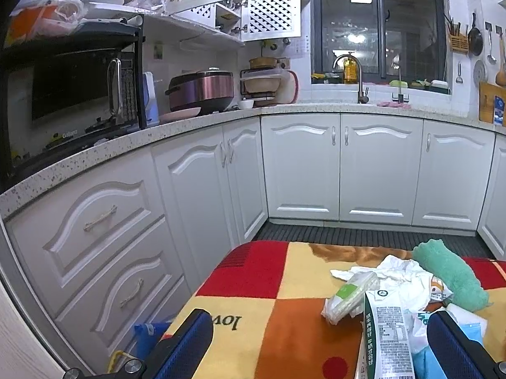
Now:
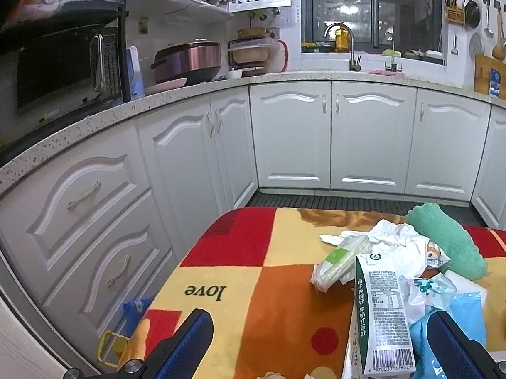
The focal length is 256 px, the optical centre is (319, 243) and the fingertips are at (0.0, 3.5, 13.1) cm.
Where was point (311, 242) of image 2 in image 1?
[322, 277]
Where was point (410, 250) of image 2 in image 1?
[415, 285]
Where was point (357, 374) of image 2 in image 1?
out of view
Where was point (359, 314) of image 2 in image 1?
[367, 345]
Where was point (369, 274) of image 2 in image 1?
[377, 309]
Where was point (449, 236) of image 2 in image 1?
[452, 270]
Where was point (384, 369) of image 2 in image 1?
out of view
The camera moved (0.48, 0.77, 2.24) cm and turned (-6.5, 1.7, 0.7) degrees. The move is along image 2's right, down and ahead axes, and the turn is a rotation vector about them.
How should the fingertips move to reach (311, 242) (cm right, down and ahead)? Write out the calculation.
Same point in image 1: (322, 277)
Lens distortion: small
Without the rotation = (322, 277) rotated by (6.5, -1.7, -0.7) degrees = (315, 248)
Shift in y = 248 - 242 = 6 px, too small to triangulate
Estimated depth: about 37.1 cm
Right of the camera = (x - centre x) * depth / focal length = (311 - 319) * 37.1 / 256 = -1.2 cm
Down from the camera = (y - centre y) * depth / focal length = (242 - 243) * 37.1 / 256 = -0.1 cm
From the fingertips = (right, down, depth) - fingertips = (-1.2, -0.1, 37.1) - (0.0, 3.5, 13.1) = (-1.2, -3.6, 24.0) cm
Between the fingers? no
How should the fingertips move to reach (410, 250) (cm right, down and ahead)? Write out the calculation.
Same point in image 1: (415, 285)
Lens distortion: small
Without the rotation = (415, 285) rotated by (6.5, -1.7, -0.7) degrees = (406, 254)
Shift in x = 406 - 410 = -4 px, too small to triangulate
Estimated depth: about 27.6 cm
Right of the camera: about 10.2 cm
Down from the camera: about 0.7 cm
From the fingertips = (right, down, depth) - fingertips = (10.2, 0.7, 27.6) - (0.0, 3.5, 13.1) = (10.2, -2.8, 14.5) cm
Between the fingers? no
